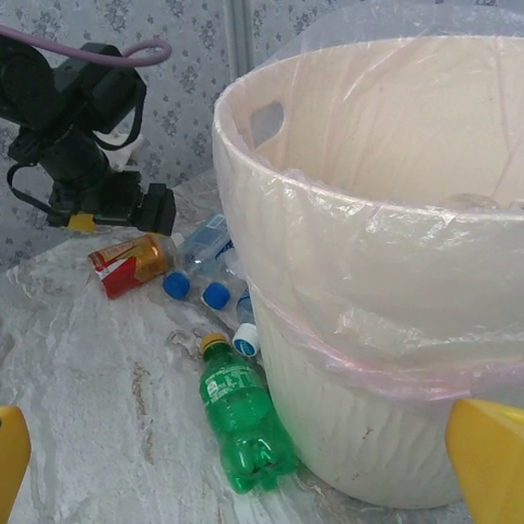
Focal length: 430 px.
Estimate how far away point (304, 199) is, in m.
0.175
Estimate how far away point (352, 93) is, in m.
0.360
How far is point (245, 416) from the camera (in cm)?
36.6
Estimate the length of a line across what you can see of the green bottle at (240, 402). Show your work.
Actual size ≈ 15.2 cm
Opposite edges: (218, 336), (269, 488)
Apparent size = sqrt((269 - 218)^2 + (488 - 336)^2) = 160 px
